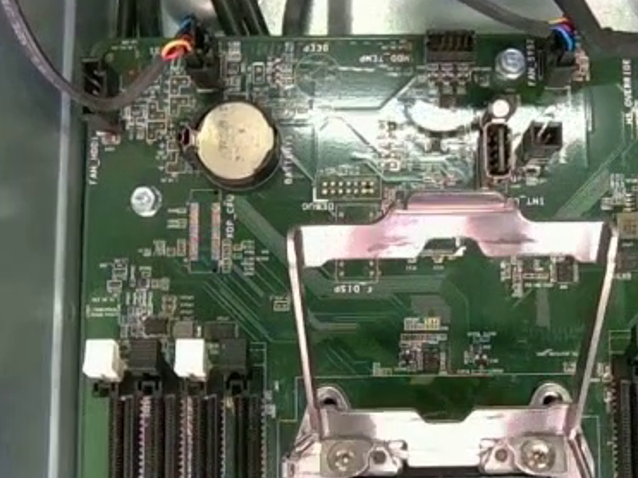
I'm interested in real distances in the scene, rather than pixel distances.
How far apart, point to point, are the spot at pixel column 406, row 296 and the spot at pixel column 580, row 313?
4.4 centimetres
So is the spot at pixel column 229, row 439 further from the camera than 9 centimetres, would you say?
yes
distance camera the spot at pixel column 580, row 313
16.4 centimetres
